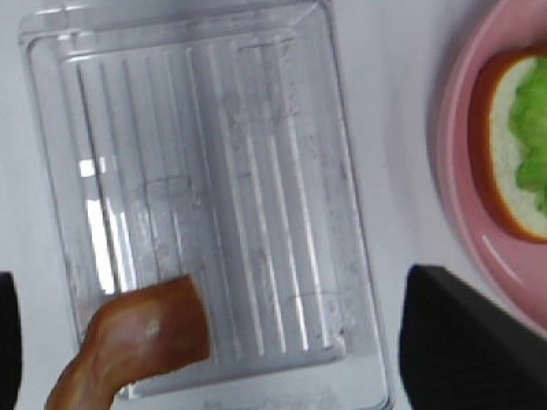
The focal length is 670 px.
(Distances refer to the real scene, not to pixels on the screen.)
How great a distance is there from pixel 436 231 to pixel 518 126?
0.216 feet

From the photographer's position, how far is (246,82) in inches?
13.08

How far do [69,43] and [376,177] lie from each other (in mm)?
167

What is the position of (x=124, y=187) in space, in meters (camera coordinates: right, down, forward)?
(-0.073, -0.008, 0.329)

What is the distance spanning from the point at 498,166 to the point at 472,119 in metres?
0.026

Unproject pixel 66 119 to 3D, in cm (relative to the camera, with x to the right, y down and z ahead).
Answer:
(-10.0, -4.1, 31.9)

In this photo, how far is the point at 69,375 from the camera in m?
0.268

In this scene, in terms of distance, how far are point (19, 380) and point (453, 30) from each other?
0.290 meters

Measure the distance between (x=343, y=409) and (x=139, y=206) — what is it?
146mm

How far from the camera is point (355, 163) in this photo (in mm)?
348

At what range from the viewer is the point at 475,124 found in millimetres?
339

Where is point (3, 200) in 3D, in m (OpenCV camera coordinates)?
(-0.131, -0.002, 0.319)

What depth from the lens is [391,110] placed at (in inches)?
13.65

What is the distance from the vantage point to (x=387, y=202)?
1.157ft

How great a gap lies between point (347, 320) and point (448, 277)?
0.800 ft

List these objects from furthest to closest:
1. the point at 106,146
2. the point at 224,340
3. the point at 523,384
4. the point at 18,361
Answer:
1. the point at 224,340
2. the point at 106,146
3. the point at 18,361
4. the point at 523,384

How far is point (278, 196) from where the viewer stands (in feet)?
1.122

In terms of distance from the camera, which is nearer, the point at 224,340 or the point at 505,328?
the point at 505,328

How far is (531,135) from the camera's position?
0.331 meters

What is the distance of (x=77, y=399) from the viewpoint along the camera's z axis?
272mm

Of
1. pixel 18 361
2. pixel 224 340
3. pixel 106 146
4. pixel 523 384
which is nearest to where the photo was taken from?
pixel 523 384

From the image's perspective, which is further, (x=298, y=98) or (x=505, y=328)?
(x=298, y=98)

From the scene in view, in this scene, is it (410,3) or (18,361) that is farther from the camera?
(410,3)
